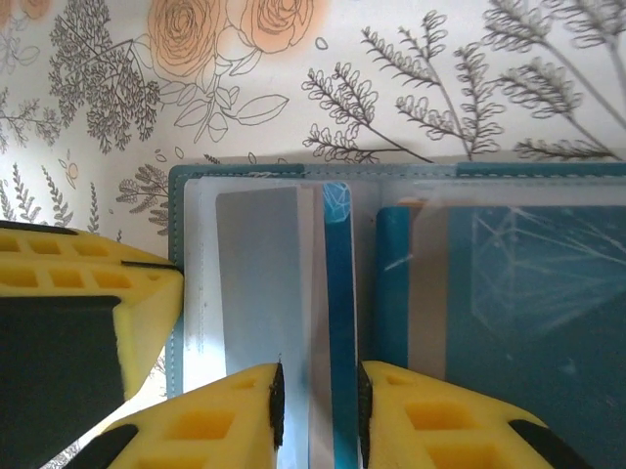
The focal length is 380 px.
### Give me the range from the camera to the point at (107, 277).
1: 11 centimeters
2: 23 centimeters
1

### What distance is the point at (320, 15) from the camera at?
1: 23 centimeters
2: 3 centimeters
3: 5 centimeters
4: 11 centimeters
4

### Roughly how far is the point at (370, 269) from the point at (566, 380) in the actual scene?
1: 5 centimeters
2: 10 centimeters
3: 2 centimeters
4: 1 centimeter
1

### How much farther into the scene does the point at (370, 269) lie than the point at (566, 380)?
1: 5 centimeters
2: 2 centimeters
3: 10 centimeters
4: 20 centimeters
2

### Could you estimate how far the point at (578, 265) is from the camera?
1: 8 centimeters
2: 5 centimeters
1

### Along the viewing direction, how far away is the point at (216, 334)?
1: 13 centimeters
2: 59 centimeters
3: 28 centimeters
1

